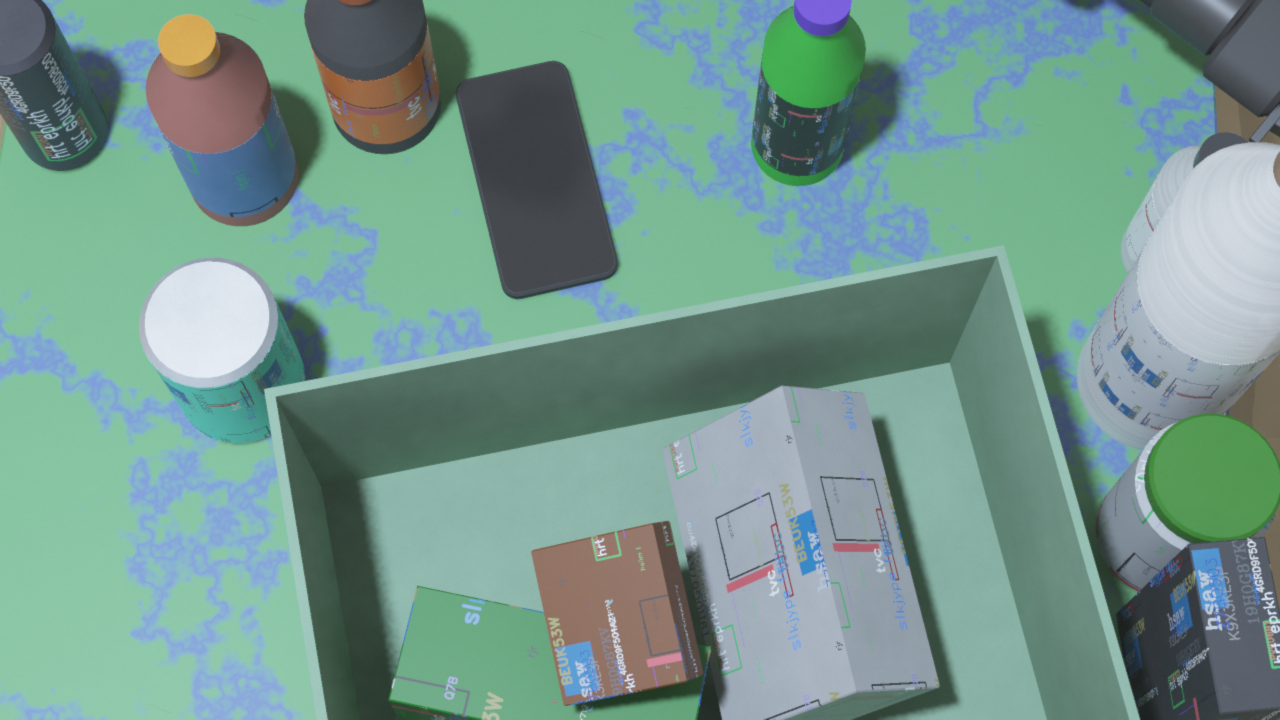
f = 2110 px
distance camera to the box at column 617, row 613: 1041 mm
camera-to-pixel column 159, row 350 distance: 1117 mm
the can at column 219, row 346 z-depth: 1117 mm
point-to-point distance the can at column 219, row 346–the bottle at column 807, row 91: 345 mm
